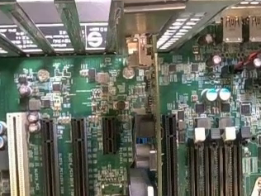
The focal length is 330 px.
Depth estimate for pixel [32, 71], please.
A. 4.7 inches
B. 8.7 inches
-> B. 8.7 inches
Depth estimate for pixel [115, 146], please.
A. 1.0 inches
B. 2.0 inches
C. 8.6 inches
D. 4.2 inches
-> C. 8.6 inches
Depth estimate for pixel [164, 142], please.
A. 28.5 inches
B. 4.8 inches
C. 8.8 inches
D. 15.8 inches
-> C. 8.8 inches
